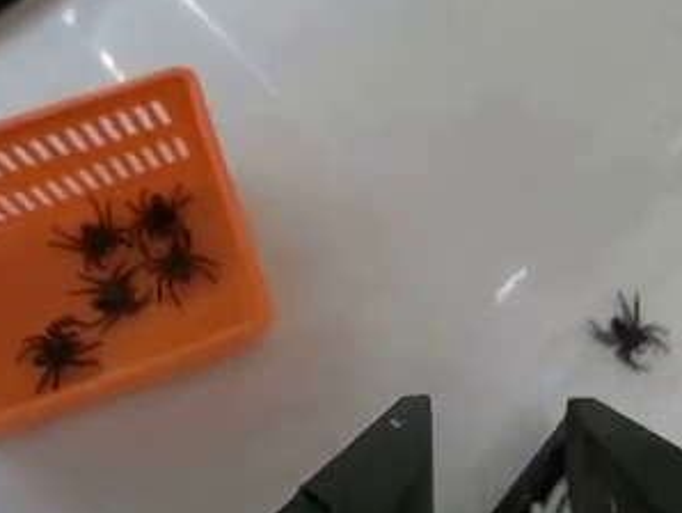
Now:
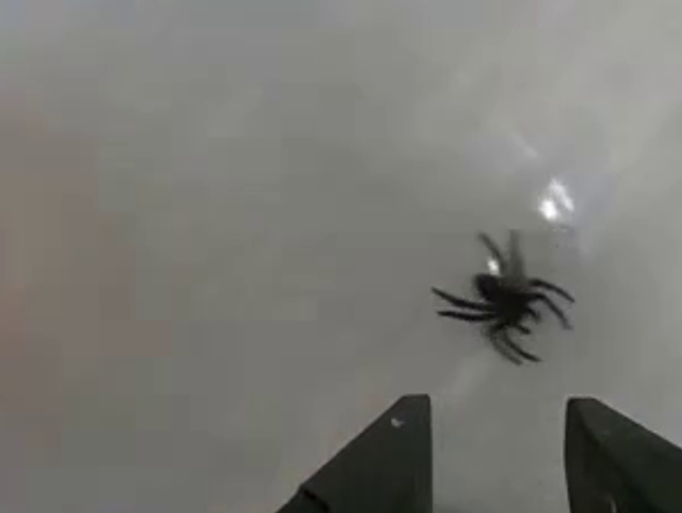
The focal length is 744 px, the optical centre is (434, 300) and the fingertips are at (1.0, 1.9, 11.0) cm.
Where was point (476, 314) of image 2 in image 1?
[610, 340]
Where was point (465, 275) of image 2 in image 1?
[605, 315]
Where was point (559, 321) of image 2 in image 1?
[662, 348]
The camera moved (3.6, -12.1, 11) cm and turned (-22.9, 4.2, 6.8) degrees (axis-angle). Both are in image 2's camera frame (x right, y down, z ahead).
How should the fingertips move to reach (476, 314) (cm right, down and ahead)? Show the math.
Match in image 1: (610, 340)
Lens distortion: small
With the camera's turn undone = (610, 340) rotated by (22.9, -4.2, -6.8) degrees = (548, 14)
Parallax in y = 14 - 314 = -300 px
Pixels from centre = 14 - 300 = -286 px
Depth = (focal length * move down - pixels from centre * move ahead) / parallax = (744 * (-12.1) - (-286) * 11) / (-300) = (-9002.4 - (-3146)) / (-300) = -5856.4 / (-300) = 19.5 cm
Right of the camera = (x - centre x) * depth / focal length = (476 - 434) * 19.5 / 744 = 1.1 cm
Down from the camera = (y - centre y) * depth / focal length = (314 - 300) * 19.5 / 744 = 0.4 cm
From the fingertips = (right, down, depth) - fingertips = (1.1, 0.4, 19.5) - (1.0, 1.9, 11.0) = (0.1, -1.5, 8.5) cm
Between the fingers? no
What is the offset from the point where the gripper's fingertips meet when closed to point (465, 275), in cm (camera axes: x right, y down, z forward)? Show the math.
Match in image 1: (605, 315)
Lens distortion: small
With the camera's turn undone = (605, 315) rotated by (22.9, -4.2, -6.8) degrees = (541, -13)
Parallax in y = -13 - 275 = -288 px
Pixels from centre = -13 - 300 = -313 px
Depth = (focal length * move down - pixels from centre * move ahead) / parallax = (744 * (-12.1) - (-313) * 11) / (-288) = (-9002.4 - (-3443)) / (-288) = -5559.4 / (-288) = 19.3 cm
Right of the camera = (x - centre x) * depth / focal length = (465 - 434) * 19.3 / 744 = 0.8 cm
Down from the camera = (y - centre y) * depth / focal length = (275 - 300) * 19.3 / 744 = -0.6 cm
From the fingertips = (right, down, depth) - fingertips = (0.8, -0.6, 19.3) - (1.0, 1.9, 11.0) = (-0.2, -2.5, 8.3) cm
Between the fingers? no
